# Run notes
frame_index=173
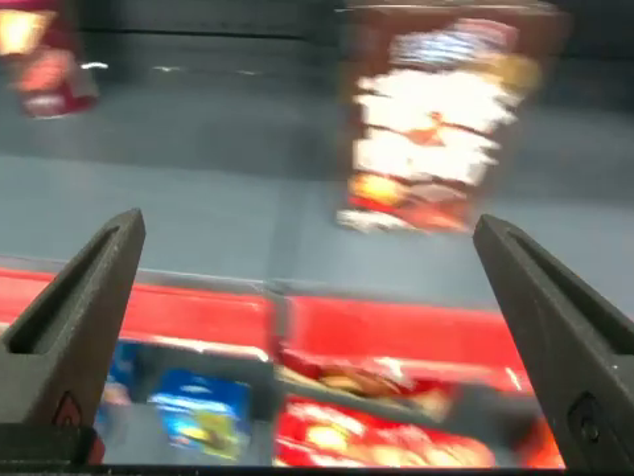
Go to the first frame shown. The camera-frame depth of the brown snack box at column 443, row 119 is 27.0 centimetres.
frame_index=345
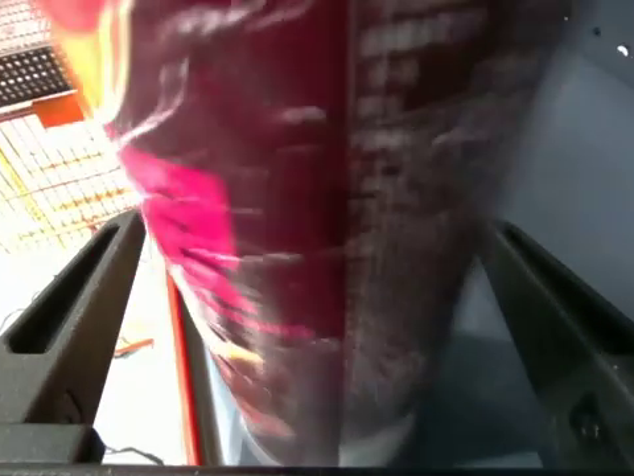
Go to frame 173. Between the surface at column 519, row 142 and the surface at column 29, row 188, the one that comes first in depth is the surface at column 29, row 188.
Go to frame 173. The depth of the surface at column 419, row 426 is 52.1 centimetres.
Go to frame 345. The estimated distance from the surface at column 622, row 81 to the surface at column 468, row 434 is 24.3 centimetres.
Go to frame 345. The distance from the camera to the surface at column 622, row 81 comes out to 27.8 centimetres.
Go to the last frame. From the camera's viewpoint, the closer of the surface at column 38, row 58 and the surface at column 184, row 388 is the surface at column 184, row 388.
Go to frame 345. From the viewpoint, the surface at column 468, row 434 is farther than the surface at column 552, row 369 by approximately 7.1 centimetres.
